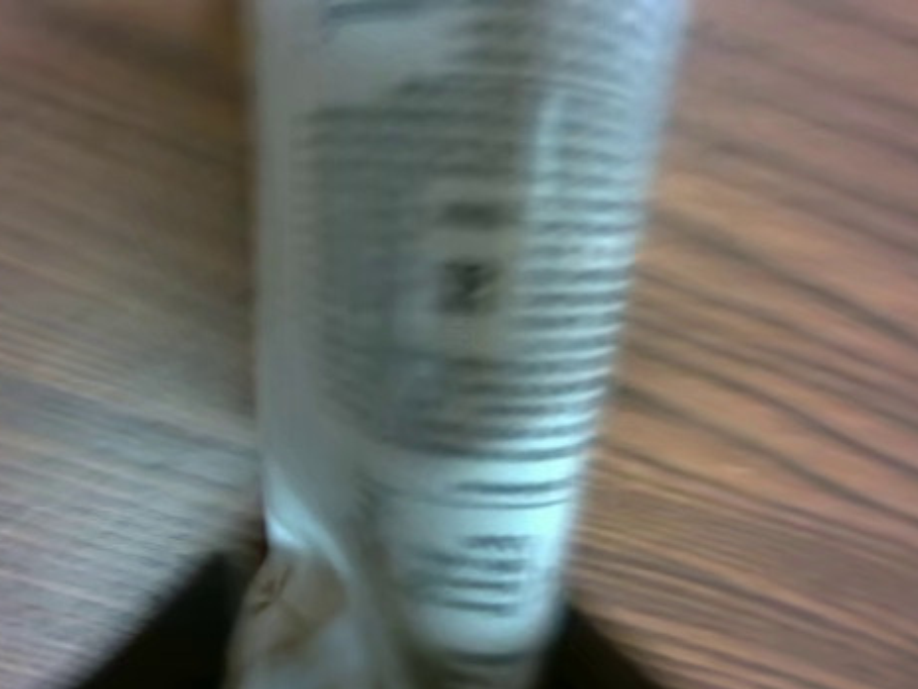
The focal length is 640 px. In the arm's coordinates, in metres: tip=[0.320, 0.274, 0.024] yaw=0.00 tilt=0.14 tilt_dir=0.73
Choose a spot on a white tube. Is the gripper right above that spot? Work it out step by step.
White tube: pixel (463, 111)
Going straight down, the gripper lands at: (360, 488)
Offset right in the image: about 0.014 m
Offset up in the image: about 0.066 m
Image right, in the arm's axes = (cos(yaw), sin(yaw)) = (cos(0.00), sin(0.00)) = (1.000, 0.000)
Image up, in the arm's axes = (-sin(yaw), cos(yaw)) = (0.000, 1.000)
Move = offset right * image right + offset up * image up = 0.014 * (1.000, 0.000) + 0.066 * (0.000, 1.000) = (0.014, 0.066) m
New position = tip + move = (0.320, 0.274) + (0.014, 0.066) = (0.334, 0.340) m
Length of the move = sqrt(0.014^2 + 0.066^2) = 0.067 m
Lined up (within 0.02 m)? 0.067 >= 0.02, so no
